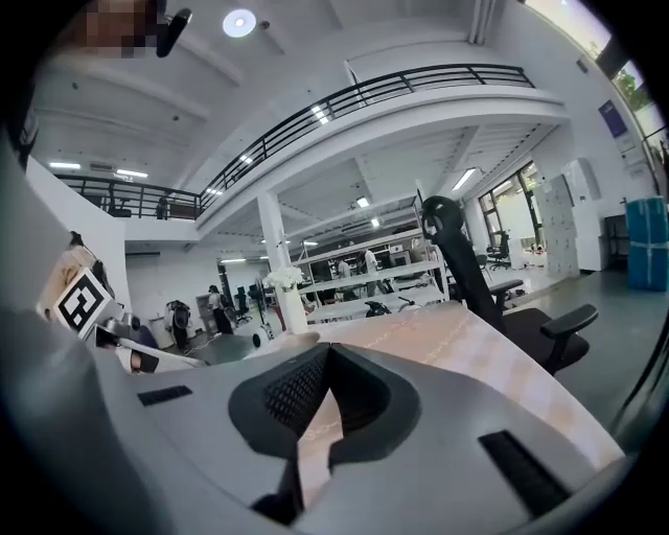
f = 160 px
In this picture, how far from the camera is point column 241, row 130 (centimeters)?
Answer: 350.3 centimeters
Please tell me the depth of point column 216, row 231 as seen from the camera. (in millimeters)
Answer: 3117 millimeters
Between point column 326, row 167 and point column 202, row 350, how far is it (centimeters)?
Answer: 414.5 centimeters
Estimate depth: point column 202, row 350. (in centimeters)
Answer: 249.2 centimeters
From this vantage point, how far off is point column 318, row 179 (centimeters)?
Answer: 267.2 centimeters
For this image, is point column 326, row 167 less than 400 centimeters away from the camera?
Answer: Yep
